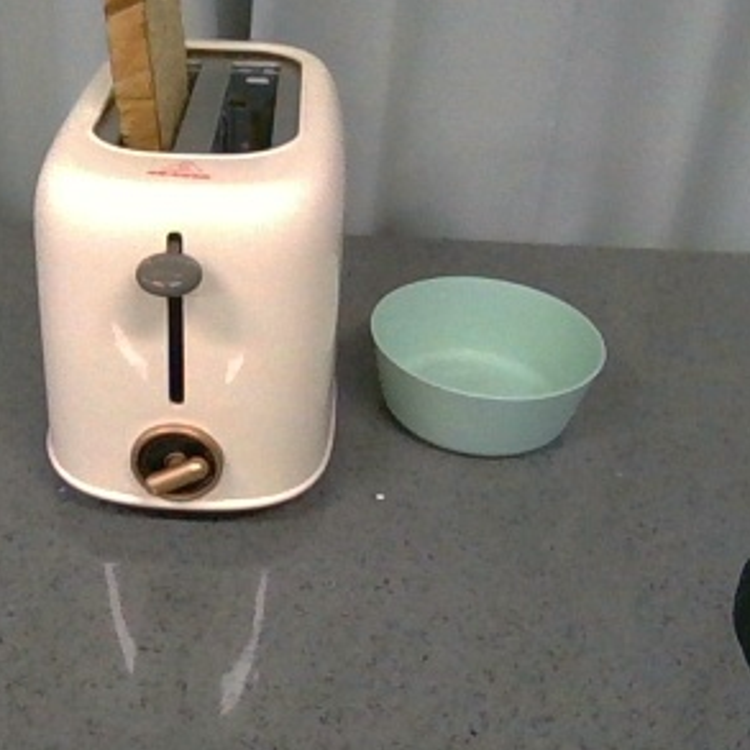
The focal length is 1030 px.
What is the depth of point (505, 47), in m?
0.650
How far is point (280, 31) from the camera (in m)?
0.638
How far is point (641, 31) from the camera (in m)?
0.651
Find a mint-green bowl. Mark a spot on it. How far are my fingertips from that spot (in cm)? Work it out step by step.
Where the fingertips would meet: at (321, 575), depth ≈ 10.2 cm
Mint-green bowl: at (485, 359), depth ≈ 57.3 cm
Forward = object depth - fingertip depth = 57.3 - 10.2 = 47.1 cm
Right of the fingertips ≈ 13.3 cm
Down from the fingertips ≈ -2.2 cm
Distance = √(forward² + right² + down²) = √(47.1² + 13.3² + (-2.2)²) = 49.0 cm
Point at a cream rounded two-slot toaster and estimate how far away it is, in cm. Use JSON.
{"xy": [190, 257], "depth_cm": 37.8}
